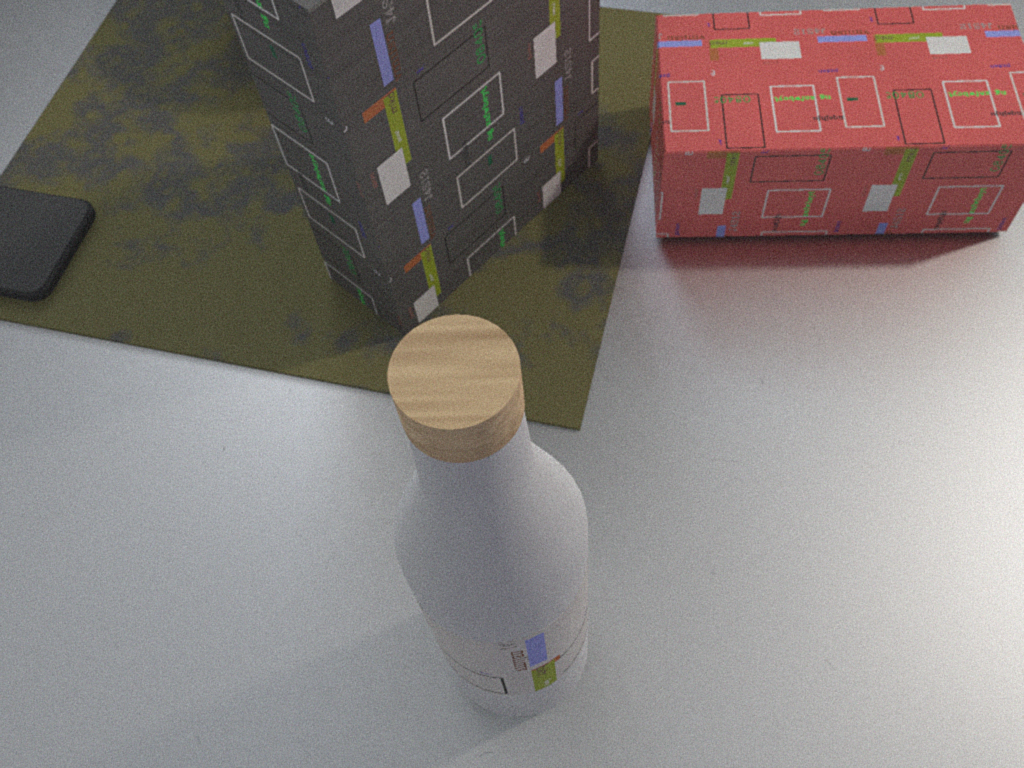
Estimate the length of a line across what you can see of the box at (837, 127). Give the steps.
Physical span ≈ 11.6 cm
Opposite edges: (835, 9), (839, 233)
Span in the image = sqrt((839 - 835)^2 + (233 - 9)^2) = 224 px
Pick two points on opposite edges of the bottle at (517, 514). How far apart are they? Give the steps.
Physical span ≈ 5.7 cm
Opposite edges: (395, 519), (585, 512)
Span in the image = sqrt((585 - 395)^2 + (519 - 512)^2) = 190 px
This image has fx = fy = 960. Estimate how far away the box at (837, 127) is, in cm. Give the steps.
Distance from the camera = focal length * physical span / span in the image = 960 * 11.6 / 224 = 49.7 cm
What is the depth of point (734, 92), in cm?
47.8
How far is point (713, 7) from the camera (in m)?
0.61
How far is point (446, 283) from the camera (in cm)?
49.8
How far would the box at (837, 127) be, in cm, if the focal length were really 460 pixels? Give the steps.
Distance from the camera = focal length * physical span / span in the image = 460 * 11.6 / 224 = 23.8 cm
